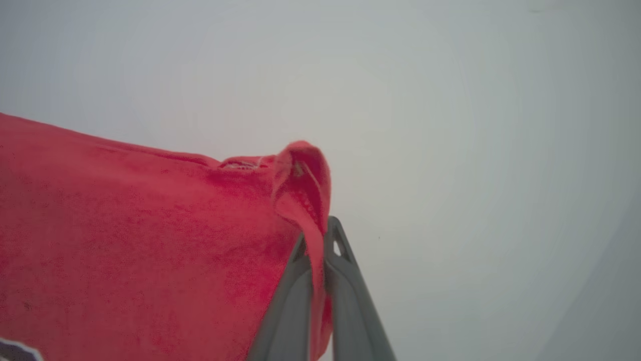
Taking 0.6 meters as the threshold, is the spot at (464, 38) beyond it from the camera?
Nope

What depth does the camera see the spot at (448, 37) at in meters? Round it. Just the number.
0.28

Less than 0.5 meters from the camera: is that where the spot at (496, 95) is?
Yep

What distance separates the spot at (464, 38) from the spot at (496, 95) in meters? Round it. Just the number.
0.07

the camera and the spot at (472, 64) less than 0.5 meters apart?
Yep

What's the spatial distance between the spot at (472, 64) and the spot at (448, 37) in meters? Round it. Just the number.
0.04

